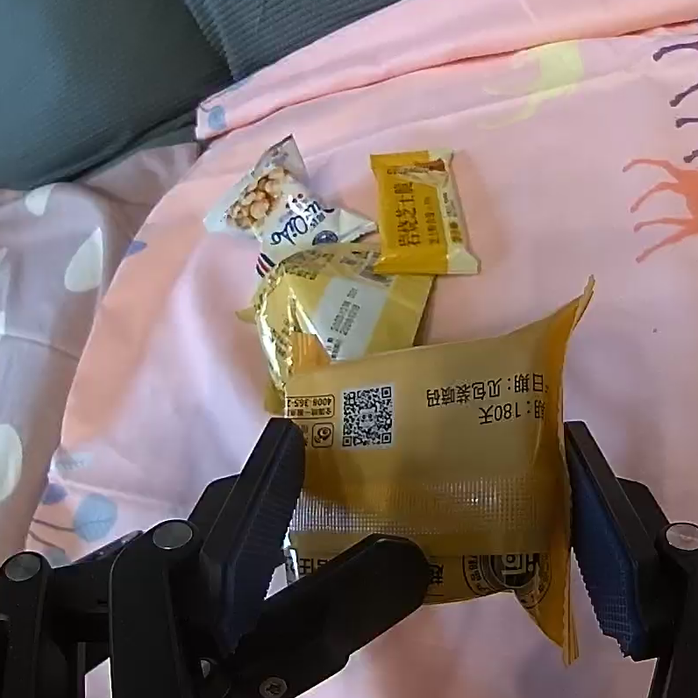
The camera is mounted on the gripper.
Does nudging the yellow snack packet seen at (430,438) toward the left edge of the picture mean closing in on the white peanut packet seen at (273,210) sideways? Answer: yes
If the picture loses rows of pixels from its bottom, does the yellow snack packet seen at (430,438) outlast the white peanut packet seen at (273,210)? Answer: no
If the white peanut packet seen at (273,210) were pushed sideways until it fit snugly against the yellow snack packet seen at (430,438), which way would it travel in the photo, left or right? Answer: right
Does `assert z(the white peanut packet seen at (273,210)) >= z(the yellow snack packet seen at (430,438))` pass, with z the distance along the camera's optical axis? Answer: yes
